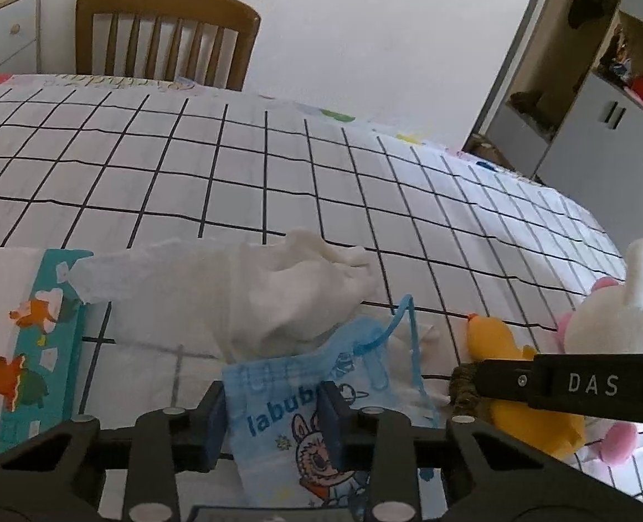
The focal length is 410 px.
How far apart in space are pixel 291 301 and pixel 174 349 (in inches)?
2.44

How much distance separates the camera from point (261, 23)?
0.919 m

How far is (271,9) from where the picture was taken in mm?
897

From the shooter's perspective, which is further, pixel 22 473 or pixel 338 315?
pixel 338 315

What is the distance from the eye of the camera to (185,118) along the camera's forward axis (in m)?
0.333

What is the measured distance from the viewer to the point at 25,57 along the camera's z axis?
0.727m

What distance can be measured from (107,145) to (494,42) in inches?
45.36

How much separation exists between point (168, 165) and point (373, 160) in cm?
18.2

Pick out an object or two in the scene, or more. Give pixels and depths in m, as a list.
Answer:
- checked tablecloth (221, 156): 0.304 m
- crumpled white tissue (288, 288): 0.165 m
- wooden chair (167, 1): 0.755 m
- duck (492, 339): 0.214 m

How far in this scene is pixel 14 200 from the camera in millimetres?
211

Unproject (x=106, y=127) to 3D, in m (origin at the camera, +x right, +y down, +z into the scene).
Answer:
(-0.171, -0.113, 0.293)

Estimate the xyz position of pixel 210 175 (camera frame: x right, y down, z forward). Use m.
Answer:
(-0.077, -0.062, 0.282)

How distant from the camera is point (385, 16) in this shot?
949 millimetres

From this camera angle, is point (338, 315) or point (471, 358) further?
point (471, 358)

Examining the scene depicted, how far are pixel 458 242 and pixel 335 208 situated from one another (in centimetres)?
10.4

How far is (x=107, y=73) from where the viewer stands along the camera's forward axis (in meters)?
0.873

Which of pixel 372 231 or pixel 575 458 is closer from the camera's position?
pixel 575 458

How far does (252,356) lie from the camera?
158 mm
